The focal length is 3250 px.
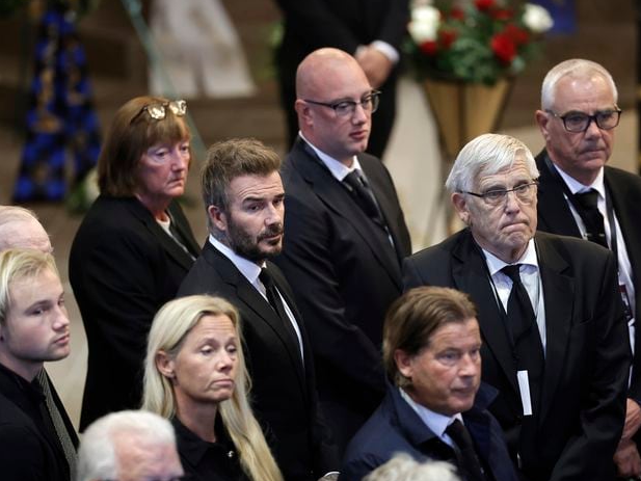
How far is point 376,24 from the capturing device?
14523mm

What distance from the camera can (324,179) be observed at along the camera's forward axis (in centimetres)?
1035

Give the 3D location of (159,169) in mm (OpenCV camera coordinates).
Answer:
(-513, -225, 10358)

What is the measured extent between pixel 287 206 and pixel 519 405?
1460 mm

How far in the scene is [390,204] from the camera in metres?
10.8

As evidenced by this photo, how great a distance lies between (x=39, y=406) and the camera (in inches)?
325

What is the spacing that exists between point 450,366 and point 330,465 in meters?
1.38

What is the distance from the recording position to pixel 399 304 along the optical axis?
26.9ft

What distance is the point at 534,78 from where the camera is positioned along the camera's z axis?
23987 millimetres

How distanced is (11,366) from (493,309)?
4.96 ft

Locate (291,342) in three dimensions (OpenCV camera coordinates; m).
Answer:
(-0.08, 0.28, 9.04)

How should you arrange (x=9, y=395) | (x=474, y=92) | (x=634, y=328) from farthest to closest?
1. (x=474, y=92)
2. (x=634, y=328)
3. (x=9, y=395)

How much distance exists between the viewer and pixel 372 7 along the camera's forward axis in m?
14.5

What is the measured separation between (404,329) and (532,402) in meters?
0.97

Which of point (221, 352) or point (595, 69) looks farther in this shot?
point (595, 69)

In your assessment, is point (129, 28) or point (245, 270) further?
point (129, 28)

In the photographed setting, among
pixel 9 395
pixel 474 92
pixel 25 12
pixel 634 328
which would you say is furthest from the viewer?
pixel 25 12

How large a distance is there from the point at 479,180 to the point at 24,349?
1587 mm

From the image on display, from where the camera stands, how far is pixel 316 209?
1009 cm

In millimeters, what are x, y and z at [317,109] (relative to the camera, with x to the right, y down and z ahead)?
(-10, -423, 10500)

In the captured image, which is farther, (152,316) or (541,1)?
(541,1)

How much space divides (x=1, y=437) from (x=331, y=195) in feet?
8.99

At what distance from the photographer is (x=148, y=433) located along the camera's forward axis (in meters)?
7.09
